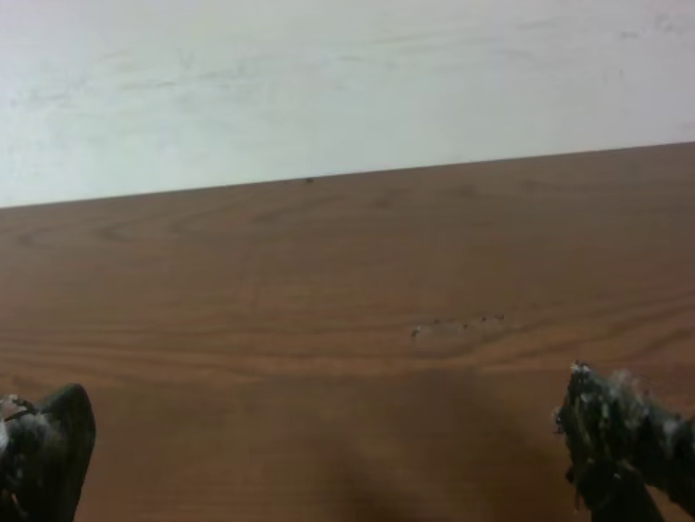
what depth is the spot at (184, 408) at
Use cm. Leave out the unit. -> 31.0
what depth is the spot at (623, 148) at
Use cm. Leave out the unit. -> 58.7
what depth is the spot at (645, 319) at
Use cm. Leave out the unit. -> 34.3
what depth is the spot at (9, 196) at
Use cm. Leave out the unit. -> 62.2
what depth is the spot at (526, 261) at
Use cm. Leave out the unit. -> 41.4
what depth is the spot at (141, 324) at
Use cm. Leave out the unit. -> 38.9
